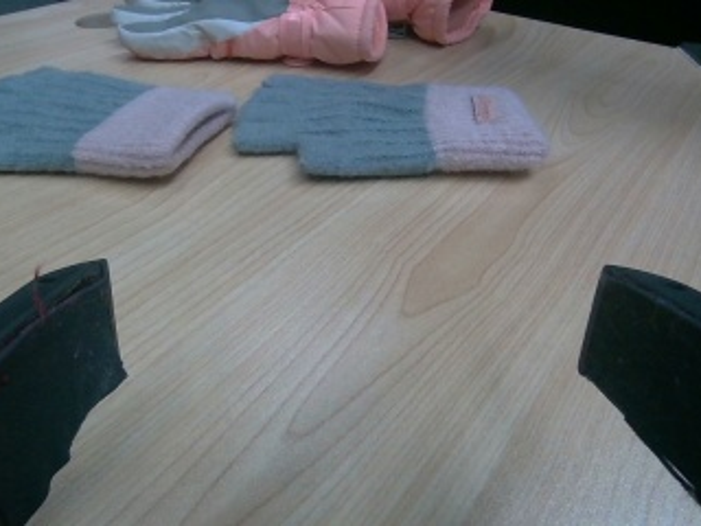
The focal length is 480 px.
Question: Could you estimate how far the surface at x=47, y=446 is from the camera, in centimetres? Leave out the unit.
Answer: 6.3

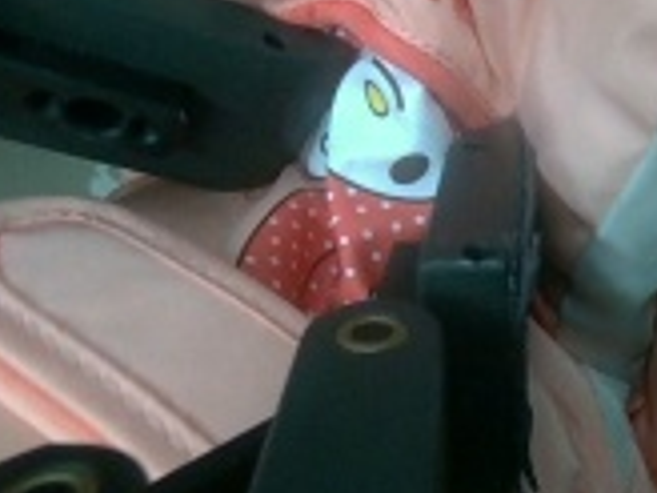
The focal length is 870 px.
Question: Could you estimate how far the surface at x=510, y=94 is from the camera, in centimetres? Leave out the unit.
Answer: 9.5

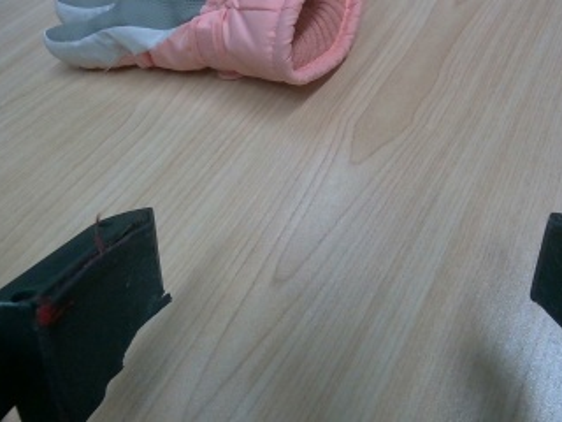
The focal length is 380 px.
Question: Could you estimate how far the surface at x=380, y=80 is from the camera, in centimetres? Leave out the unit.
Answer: 18.4

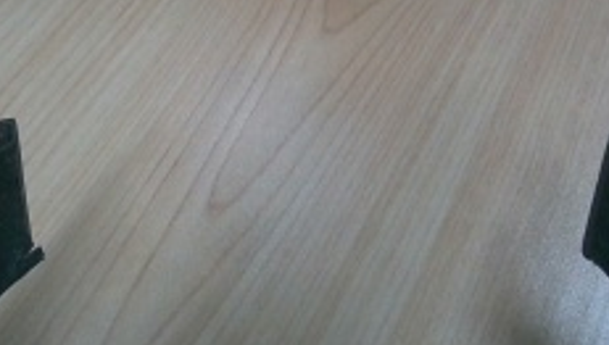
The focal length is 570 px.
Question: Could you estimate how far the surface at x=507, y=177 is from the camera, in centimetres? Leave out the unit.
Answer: 12.9

